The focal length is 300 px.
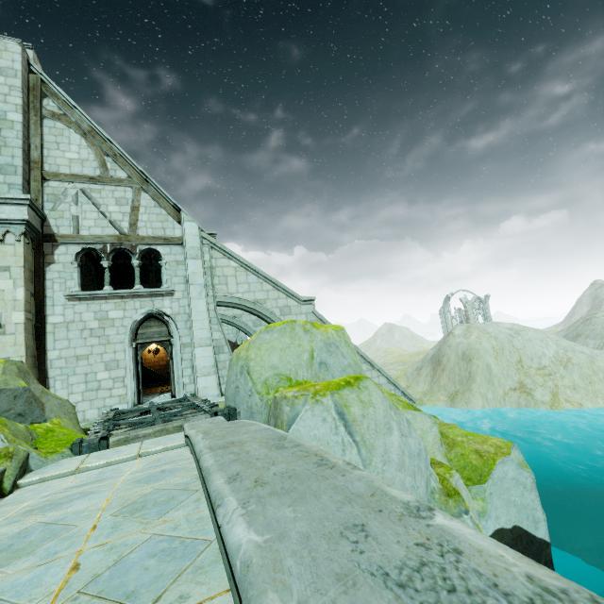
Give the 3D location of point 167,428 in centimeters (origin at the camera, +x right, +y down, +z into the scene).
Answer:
(-278, 263, 625)

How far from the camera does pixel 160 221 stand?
39.7 ft

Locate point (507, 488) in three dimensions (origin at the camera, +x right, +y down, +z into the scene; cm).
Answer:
(693, 630, 1020)

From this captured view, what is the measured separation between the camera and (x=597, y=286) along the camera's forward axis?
71812mm

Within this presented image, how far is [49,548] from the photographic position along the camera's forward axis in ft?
6.30

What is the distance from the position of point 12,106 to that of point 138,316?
8.19 m

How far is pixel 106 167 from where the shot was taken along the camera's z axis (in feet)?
38.2

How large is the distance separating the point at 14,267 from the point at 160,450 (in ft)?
27.4

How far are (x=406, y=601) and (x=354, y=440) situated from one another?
461 centimetres

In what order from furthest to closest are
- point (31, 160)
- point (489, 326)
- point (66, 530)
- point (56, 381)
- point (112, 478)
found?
point (489, 326), point (31, 160), point (56, 381), point (112, 478), point (66, 530)

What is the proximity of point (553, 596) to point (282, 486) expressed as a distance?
3.43 feet

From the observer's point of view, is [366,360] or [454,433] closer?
[454,433]

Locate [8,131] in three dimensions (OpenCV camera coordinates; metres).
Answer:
(-9.83, -5.69, 10.09)

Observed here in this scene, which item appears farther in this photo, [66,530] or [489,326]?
[489,326]

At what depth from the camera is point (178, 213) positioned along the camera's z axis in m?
12.4

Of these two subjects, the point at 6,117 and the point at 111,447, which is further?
the point at 6,117

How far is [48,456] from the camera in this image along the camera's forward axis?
16.8 feet

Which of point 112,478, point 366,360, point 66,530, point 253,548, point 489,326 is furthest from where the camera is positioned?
point 489,326

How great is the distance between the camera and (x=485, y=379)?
32344 mm

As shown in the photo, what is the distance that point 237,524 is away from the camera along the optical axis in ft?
3.90

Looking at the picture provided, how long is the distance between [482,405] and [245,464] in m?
36.7

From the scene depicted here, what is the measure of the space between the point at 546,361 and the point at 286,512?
39.8m

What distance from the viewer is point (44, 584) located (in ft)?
5.08
